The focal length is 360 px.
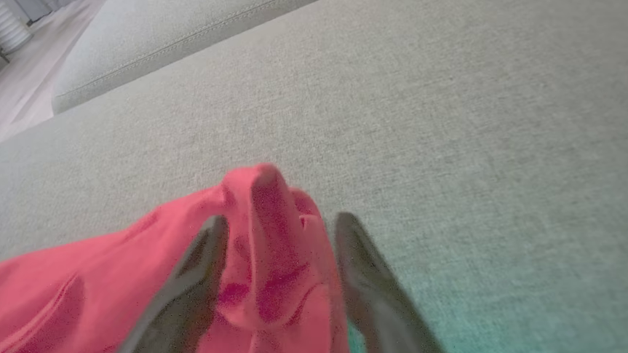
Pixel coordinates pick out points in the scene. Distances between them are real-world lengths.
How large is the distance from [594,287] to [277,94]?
0.18 metres

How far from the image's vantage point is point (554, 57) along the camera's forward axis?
0.585 feet

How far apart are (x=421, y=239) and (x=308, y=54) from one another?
0.16 metres

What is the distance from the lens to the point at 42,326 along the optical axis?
130mm

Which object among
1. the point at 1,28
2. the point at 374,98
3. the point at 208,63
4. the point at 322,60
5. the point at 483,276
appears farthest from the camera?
the point at 1,28

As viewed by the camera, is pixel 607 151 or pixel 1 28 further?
pixel 1 28

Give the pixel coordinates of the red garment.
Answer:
(269, 234)

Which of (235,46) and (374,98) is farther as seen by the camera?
(235,46)

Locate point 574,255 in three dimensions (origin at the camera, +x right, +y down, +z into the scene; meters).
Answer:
(0.083, 0.026, 0.120)

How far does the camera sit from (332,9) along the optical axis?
11.79 inches

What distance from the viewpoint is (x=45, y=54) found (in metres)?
2.24

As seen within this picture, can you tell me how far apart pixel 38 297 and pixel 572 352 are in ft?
0.67

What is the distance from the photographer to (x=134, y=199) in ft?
0.65

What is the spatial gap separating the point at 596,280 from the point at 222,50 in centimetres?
30.1

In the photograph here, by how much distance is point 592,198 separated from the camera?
130 millimetres

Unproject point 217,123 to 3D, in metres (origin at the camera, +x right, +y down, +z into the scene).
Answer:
(-0.061, -0.034, 0.224)

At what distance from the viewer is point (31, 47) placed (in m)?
2.55

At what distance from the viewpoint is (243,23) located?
49.8 centimetres
